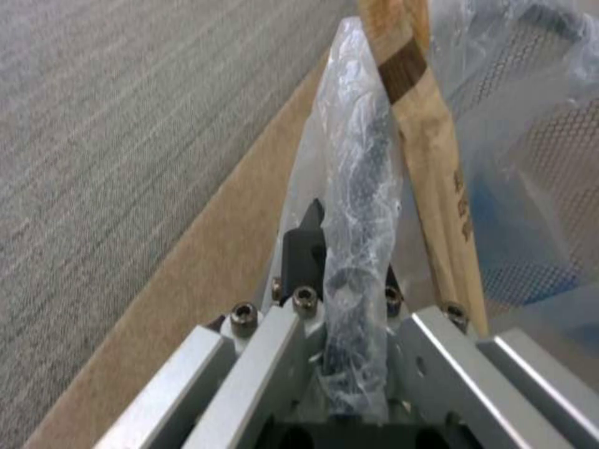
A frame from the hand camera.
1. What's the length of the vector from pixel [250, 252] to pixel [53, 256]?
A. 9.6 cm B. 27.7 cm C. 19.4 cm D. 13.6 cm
B
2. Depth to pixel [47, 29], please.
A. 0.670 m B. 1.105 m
A
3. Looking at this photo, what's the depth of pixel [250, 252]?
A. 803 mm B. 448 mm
B
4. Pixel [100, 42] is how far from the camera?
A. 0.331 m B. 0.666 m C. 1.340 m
B
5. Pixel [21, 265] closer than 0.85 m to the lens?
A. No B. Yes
B
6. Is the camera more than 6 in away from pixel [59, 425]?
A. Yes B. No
A
